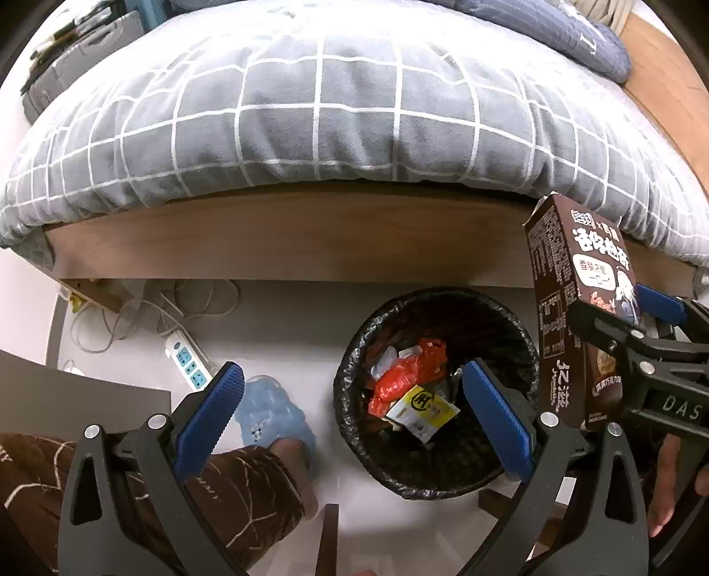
<question>Verify: pixel (x=381, y=323) has smaller depth from the camera than pixel (x=409, y=333). (yes/no)</question>
<answer>yes</answer>
<question>Need depth of pixel (x=453, y=206) from the camera.</question>
<answer>about 20.7 centimeters</answer>
<question>Looking at this photo, what's the depth of pixel (x=277, y=350)?</question>
<answer>about 56.0 centimeters</answer>
